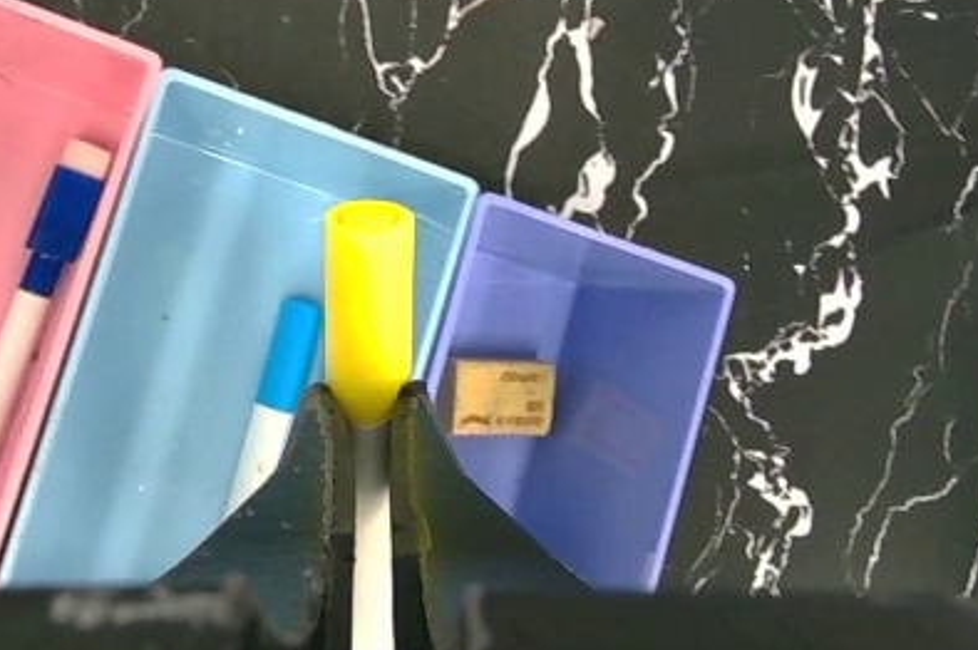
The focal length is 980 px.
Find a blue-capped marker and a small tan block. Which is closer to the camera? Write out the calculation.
Blue-capped marker: at (18, 343), depth ≈ 24.6 cm
Small tan block: at (502, 393), depth ≈ 28.5 cm
Depths: 24.6 < 28.5
Answer: blue-capped marker
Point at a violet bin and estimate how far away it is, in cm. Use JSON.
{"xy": [614, 318], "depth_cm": 28.1}
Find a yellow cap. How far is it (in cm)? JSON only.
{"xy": [371, 306], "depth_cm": 12.5}
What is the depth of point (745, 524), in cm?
33.2
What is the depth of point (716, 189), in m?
0.33
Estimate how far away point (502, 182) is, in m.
0.30
